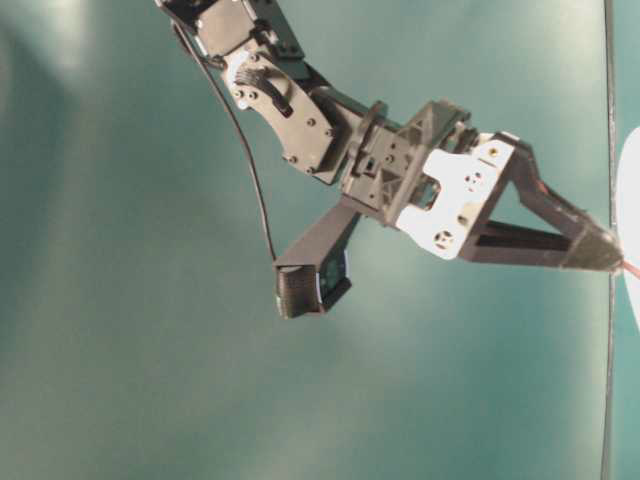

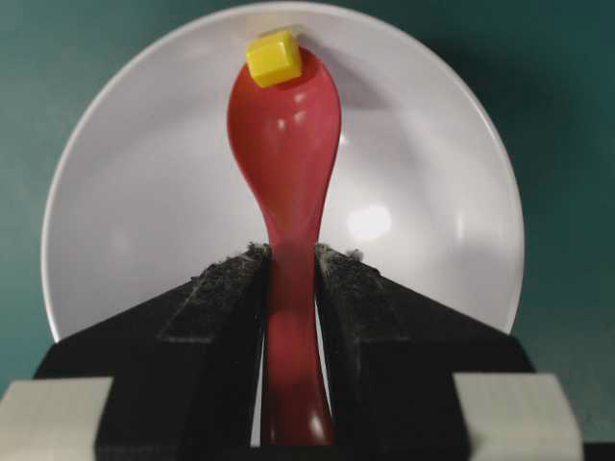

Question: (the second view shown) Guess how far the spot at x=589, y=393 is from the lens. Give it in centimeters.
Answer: 24.3 cm.

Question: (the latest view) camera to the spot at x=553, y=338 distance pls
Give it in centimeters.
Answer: 24.4 cm.

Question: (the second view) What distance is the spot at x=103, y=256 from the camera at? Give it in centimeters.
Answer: 21.8 cm.

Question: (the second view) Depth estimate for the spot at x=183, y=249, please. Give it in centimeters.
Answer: 24.0 cm.

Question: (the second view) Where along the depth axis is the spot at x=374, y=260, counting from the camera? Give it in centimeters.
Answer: 24.0 cm.

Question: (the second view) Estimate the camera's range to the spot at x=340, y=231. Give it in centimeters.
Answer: 24.3 cm.

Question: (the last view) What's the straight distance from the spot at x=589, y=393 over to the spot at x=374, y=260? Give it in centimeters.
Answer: 9.9 cm.

